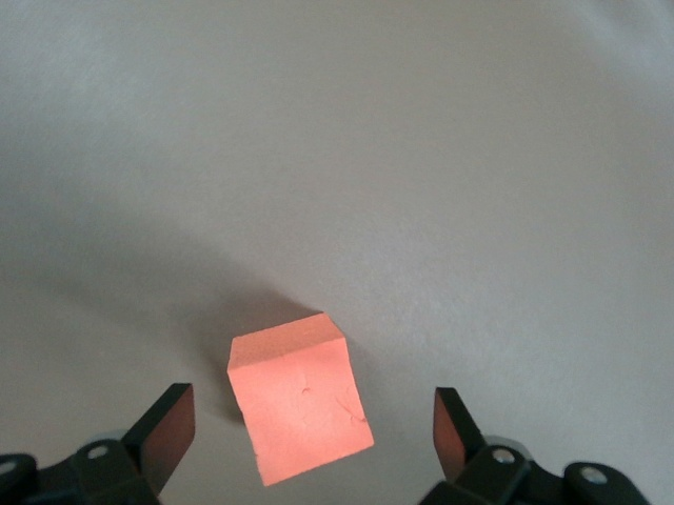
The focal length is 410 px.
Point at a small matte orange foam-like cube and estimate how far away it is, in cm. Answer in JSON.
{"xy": [289, 370], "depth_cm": 19.1}
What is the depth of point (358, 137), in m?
0.255
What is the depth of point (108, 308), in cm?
23.2
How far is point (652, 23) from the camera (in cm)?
29.3
